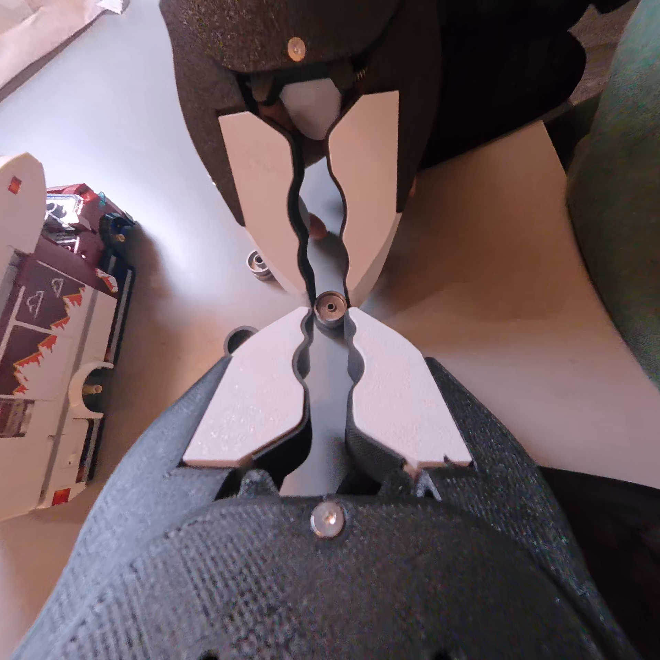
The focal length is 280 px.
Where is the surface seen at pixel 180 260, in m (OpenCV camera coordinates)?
(-0.104, -0.048, 0.194)

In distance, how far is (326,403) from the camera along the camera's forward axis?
0.15m

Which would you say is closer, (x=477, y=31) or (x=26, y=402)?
(x=26, y=402)

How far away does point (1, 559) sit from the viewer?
0.475ft

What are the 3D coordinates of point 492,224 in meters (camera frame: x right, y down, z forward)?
(0.104, -0.068, 0.177)

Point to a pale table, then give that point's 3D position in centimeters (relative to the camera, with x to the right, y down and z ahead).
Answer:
(464, 321), at (7.7, -0.5, 15.9)

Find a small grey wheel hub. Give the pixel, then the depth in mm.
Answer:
(330, 308), 153 mm

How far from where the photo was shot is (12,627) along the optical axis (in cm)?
13.5

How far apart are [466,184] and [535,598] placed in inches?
8.34

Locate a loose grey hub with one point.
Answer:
(259,266)

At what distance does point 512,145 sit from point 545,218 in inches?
2.51

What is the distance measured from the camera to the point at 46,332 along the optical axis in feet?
0.45

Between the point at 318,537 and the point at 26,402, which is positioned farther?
the point at 26,402

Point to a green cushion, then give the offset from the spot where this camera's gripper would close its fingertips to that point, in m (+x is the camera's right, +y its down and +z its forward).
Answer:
[625, 178], offset (0.146, -0.066, -0.007)

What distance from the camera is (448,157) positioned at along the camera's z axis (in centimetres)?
19.5

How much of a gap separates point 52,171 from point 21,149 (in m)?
0.05

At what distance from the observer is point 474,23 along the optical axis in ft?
0.67

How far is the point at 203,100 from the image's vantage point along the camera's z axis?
0.339ft

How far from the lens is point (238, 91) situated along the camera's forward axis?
0.332 feet

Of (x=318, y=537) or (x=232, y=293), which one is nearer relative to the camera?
(x=318, y=537)

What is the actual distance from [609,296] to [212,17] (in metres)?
0.21
